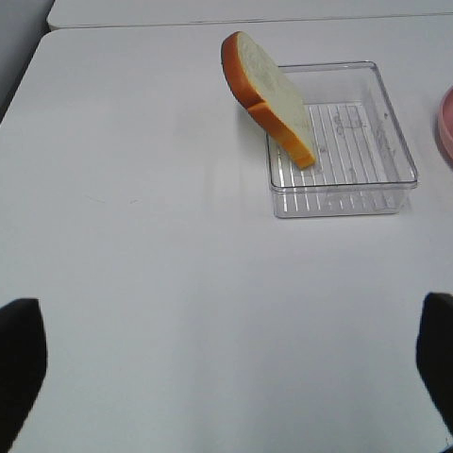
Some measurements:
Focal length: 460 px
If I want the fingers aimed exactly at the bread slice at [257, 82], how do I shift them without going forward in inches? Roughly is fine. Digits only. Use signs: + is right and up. +1, +1
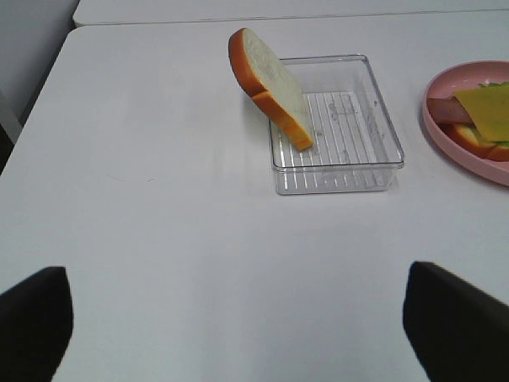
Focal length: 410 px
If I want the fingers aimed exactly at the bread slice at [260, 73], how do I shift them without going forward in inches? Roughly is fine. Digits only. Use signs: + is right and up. +1, +1
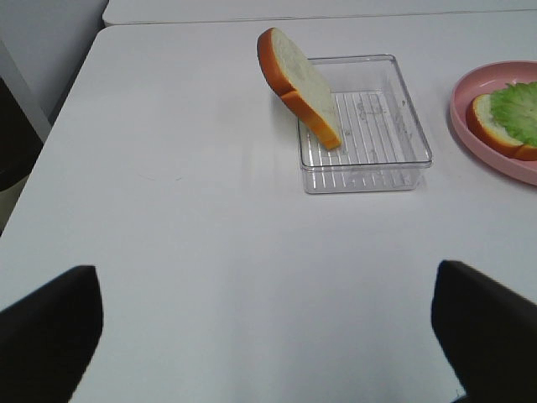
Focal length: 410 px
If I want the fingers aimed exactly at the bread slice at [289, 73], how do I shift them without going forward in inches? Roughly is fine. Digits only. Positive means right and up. +1, +1
